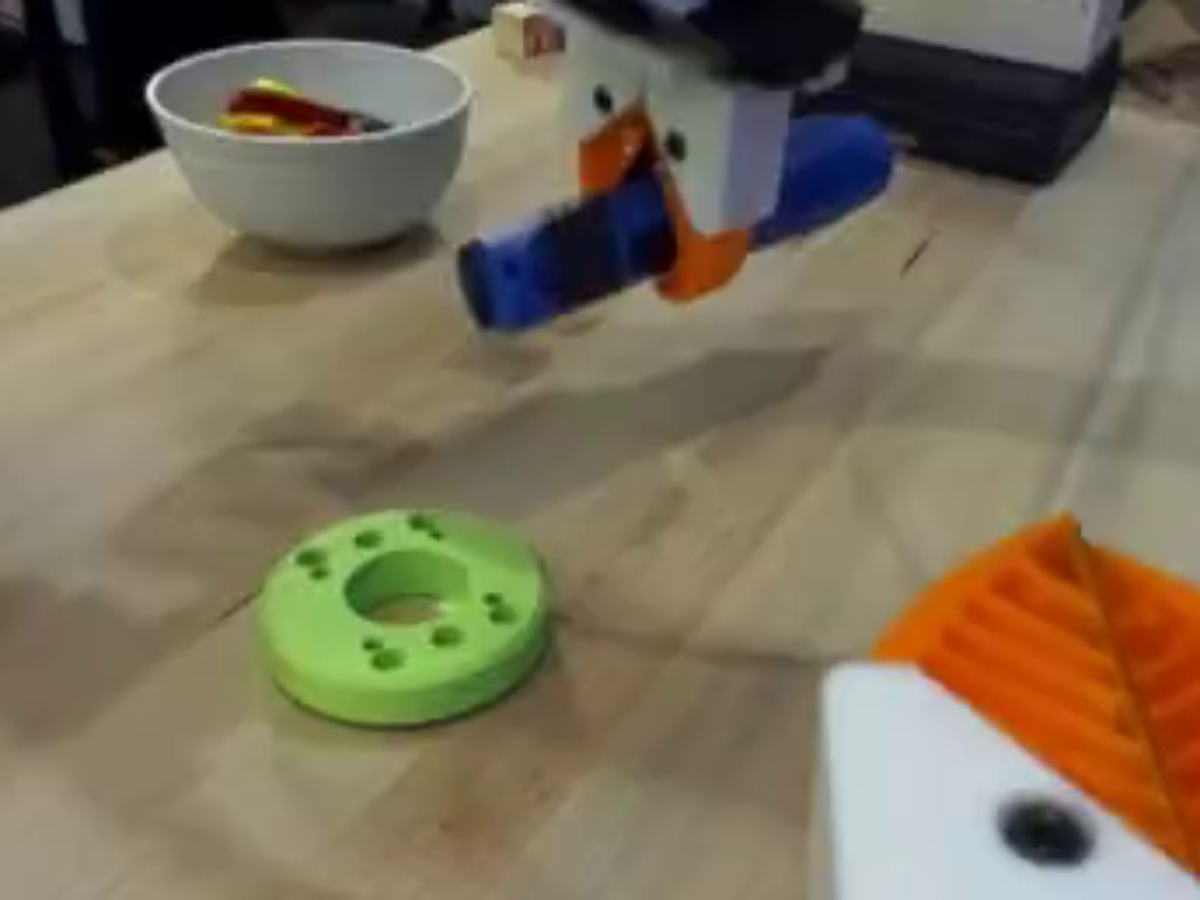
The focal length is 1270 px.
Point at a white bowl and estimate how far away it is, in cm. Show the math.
Position in the image: (312, 193)
Edges: (169, 144), (462, 144)
Span in pixels = 462 - 169 = 293 px
True span ≈ 13.1 cm
Depth = focal length * true span / span in pixels = 1270 * 13.1 / 293 = 56.8 cm
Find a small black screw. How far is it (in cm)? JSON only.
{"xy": [1041, 828], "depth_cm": 11.7}
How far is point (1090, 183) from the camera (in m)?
0.80
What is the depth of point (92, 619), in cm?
41.0
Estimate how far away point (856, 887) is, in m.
0.11
